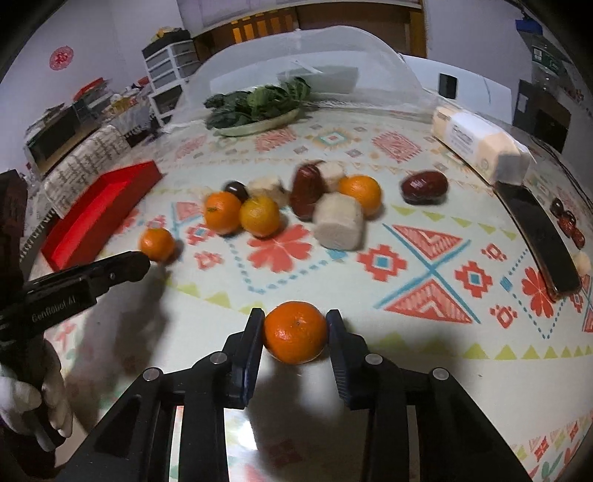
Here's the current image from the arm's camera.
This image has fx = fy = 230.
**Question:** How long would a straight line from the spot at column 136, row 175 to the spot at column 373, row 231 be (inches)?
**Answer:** Around 12.9 inches, point to point.

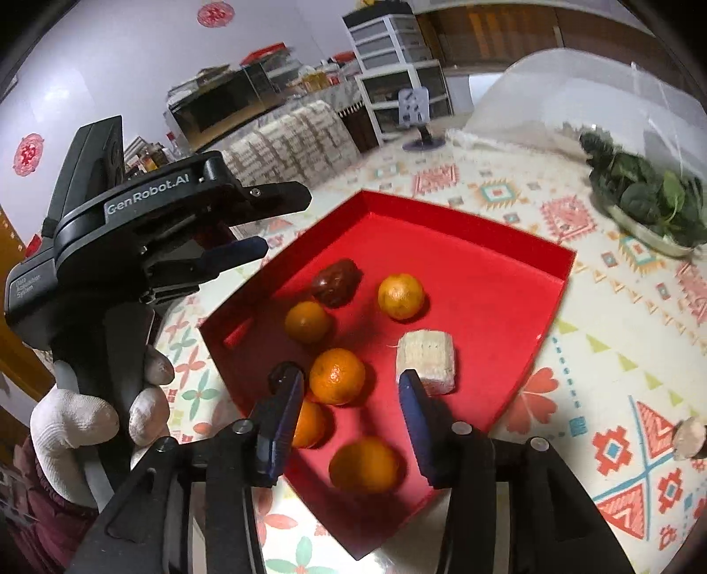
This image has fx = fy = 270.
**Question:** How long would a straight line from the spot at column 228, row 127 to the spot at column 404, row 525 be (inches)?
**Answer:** Around 53.5 inches, point to point.

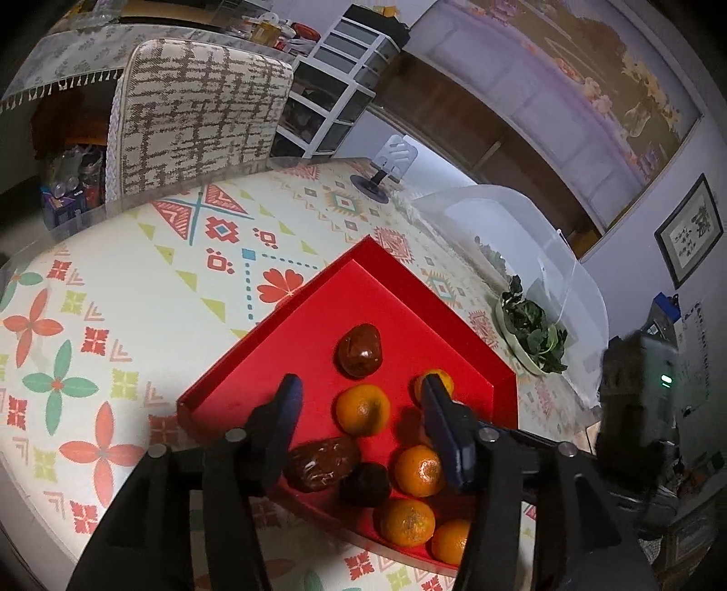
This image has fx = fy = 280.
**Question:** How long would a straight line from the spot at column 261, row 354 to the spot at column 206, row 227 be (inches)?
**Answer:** Around 4.9 inches, point to point.

